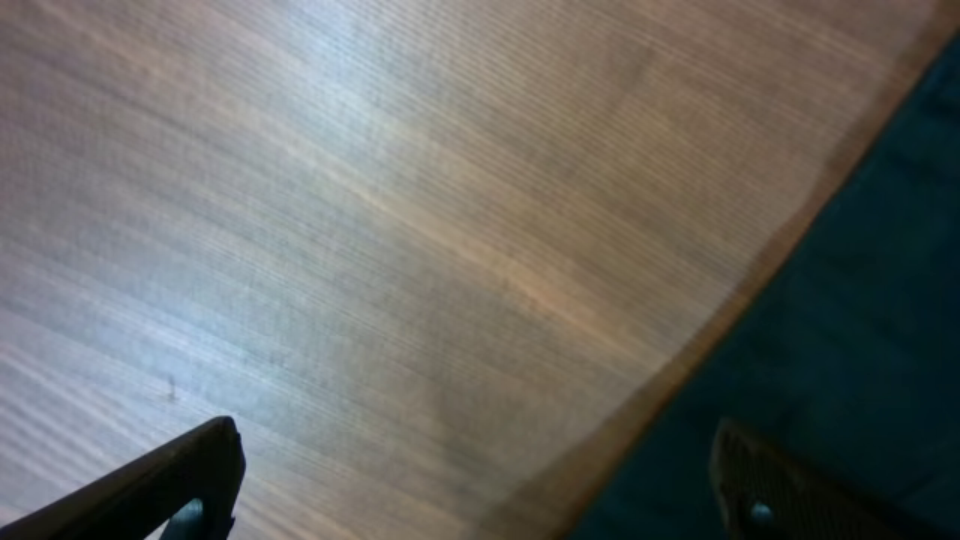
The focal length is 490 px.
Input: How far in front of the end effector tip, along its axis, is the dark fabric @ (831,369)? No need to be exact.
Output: 3 inches
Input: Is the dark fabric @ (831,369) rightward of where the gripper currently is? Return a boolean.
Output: true
